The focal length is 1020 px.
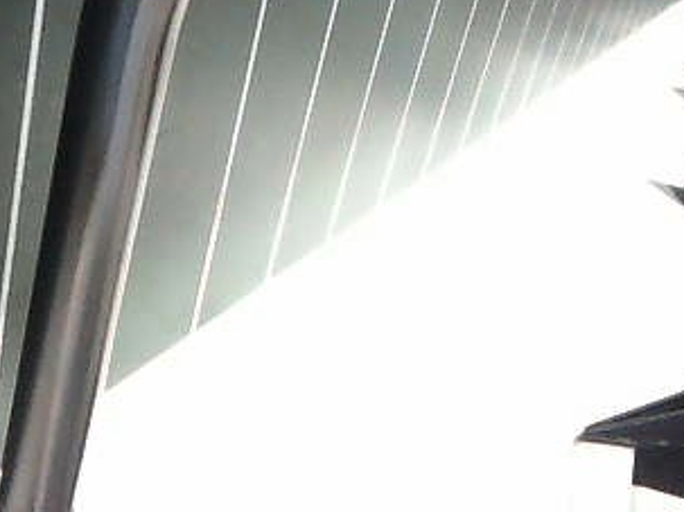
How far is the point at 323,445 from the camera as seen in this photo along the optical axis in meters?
0.593

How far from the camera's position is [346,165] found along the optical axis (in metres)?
0.648

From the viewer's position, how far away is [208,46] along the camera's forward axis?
0.436 meters

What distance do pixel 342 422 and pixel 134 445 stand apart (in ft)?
0.470

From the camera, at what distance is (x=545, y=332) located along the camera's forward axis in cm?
76.3

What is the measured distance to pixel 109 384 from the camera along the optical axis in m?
0.494

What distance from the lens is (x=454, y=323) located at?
74.1cm

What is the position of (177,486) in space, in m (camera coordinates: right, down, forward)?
(-0.085, 0.118, 0.534)

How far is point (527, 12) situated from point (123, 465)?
538mm

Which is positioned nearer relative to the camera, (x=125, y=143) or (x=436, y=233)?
(x=125, y=143)

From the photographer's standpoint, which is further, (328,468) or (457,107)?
(457,107)

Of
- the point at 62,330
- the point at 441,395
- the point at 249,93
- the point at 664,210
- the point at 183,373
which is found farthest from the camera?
the point at 664,210

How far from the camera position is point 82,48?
0.230 meters

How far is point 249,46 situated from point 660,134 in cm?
84.6

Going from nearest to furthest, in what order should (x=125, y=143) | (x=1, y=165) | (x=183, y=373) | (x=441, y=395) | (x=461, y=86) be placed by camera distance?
(x=125, y=143) < (x=1, y=165) < (x=183, y=373) < (x=441, y=395) < (x=461, y=86)

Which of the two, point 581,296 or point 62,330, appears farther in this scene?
point 581,296

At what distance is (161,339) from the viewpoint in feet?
1.715

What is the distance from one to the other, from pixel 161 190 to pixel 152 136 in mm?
210

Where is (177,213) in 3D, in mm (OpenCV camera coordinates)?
(-77, -20, 477)

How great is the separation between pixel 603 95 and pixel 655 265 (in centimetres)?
43.2

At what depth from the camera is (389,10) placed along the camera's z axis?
1.963 feet

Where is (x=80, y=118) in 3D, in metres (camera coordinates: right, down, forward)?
(-0.062, -0.033, 0.238)

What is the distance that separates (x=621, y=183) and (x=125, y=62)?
88.2cm
